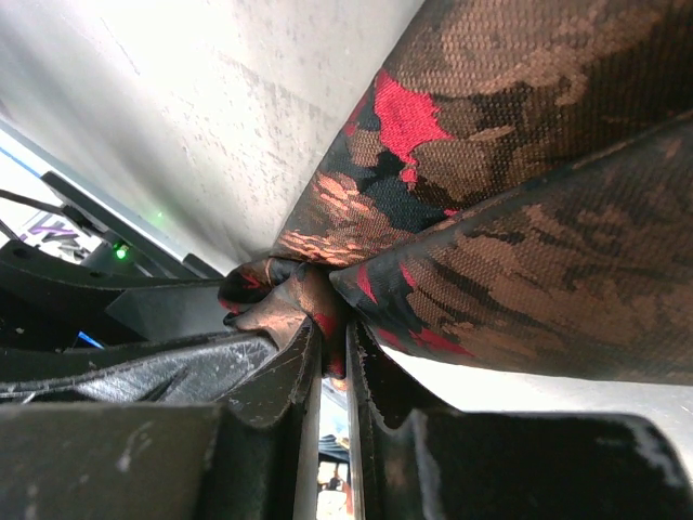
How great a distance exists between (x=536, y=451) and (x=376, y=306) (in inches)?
3.28

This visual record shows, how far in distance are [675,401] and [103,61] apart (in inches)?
6.40

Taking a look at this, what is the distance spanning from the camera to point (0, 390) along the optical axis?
14.2 cm

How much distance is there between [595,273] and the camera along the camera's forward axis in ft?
0.217

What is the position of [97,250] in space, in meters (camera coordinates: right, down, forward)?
(-0.188, -0.010, 0.319)

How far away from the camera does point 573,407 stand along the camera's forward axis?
116mm

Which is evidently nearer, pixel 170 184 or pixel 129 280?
pixel 170 184

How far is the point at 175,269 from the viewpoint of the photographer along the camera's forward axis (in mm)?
314

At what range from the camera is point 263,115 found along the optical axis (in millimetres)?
92

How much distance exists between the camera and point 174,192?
0.179 meters

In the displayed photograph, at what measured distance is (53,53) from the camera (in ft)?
0.444

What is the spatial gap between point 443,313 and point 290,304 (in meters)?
0.062

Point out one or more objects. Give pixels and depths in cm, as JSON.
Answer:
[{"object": "fabric", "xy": [521, 271], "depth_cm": 7.5}]

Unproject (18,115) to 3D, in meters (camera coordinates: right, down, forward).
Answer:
(-0.191, -0.087, 0.245)

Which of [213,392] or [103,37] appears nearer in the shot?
[103,37]

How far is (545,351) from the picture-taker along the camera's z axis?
87 mm

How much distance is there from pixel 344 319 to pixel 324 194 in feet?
0.156

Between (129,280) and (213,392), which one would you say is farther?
(129,280)
